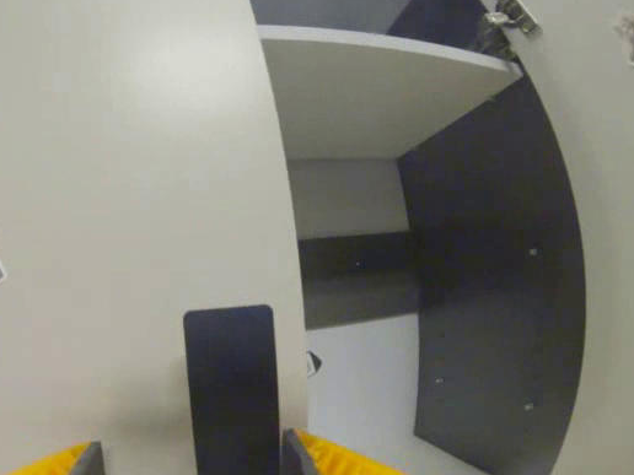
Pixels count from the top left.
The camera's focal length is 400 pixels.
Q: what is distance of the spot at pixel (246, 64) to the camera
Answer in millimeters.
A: Estimated at 195 mm.
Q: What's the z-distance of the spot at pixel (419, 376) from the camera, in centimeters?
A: About 53 cm.
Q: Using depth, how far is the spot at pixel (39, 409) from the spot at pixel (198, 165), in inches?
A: Roughly 6 in.
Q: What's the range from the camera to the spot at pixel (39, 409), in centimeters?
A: Its depth is about 13 cm.
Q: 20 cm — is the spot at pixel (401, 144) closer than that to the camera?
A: no
